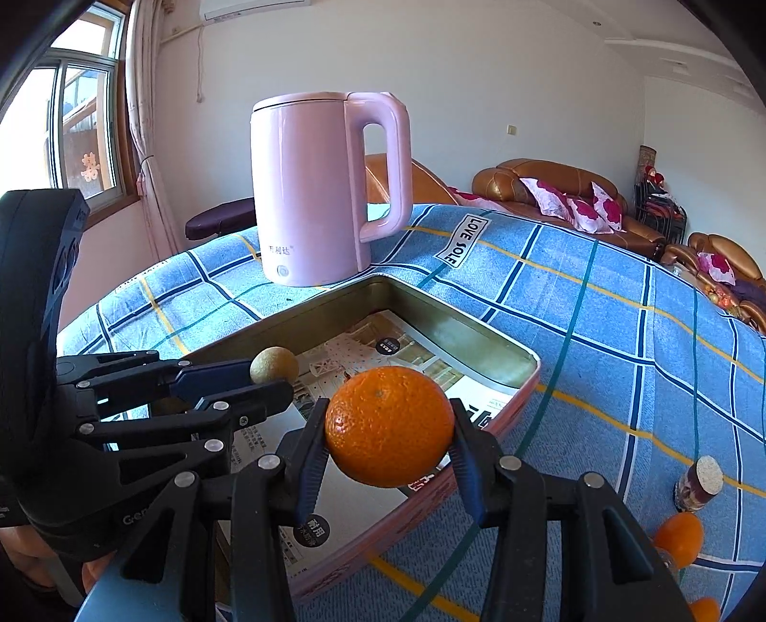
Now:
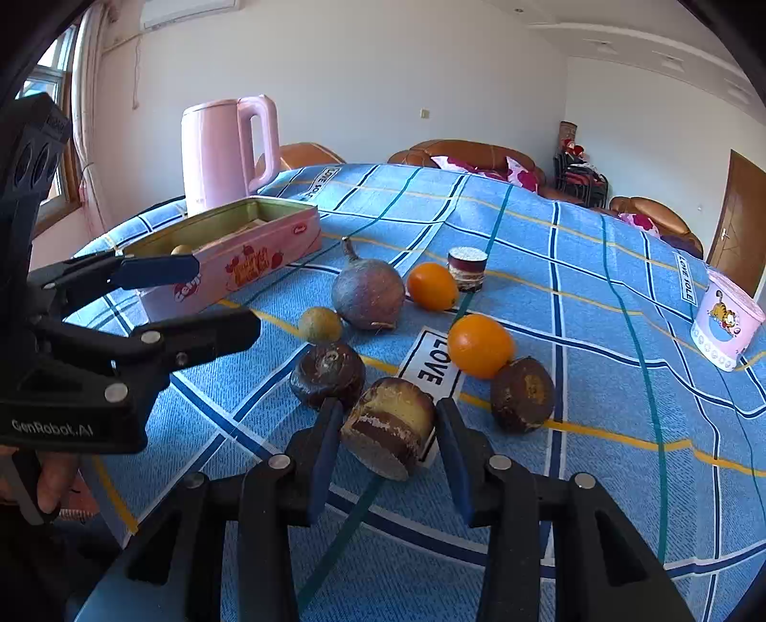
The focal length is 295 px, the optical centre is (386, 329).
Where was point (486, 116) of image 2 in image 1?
[571, 137]
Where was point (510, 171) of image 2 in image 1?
[596, 199]
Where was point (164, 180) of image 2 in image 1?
[232, 177]
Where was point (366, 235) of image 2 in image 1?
[573, 385]
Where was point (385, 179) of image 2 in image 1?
[557, 253]
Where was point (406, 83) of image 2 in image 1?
[492, 94]
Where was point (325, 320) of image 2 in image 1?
out of view
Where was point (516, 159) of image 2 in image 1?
[601, 185]
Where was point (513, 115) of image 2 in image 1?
[596, 136]
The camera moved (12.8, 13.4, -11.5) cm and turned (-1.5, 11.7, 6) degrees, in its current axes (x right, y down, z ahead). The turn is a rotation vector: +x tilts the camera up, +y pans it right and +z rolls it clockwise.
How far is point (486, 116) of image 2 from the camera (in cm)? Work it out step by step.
Match in image 1: (571, 137)
Lens distortion: too large to triangulate
Depth: about 248.2 cm
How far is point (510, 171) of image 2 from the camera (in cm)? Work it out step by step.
Match in image 1: (596, 199)
Lens distortion: too large to triangulate
Depth: about 250.5 cm
